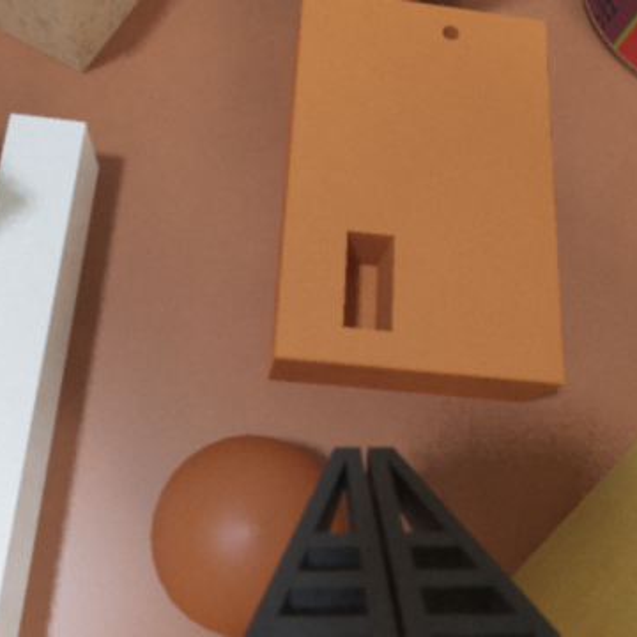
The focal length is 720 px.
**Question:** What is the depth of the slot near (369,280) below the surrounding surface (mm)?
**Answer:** 21 mm

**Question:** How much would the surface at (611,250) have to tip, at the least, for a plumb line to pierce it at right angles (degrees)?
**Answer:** 0 degrees

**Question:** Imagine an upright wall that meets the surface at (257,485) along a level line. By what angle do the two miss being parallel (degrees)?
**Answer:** 67 degrees

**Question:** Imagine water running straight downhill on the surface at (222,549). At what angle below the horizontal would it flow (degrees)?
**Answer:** 21 degrees

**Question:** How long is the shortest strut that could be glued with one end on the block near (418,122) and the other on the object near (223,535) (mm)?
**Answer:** 19 mm

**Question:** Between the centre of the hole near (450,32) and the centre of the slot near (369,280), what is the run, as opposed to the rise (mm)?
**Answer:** 81 mm

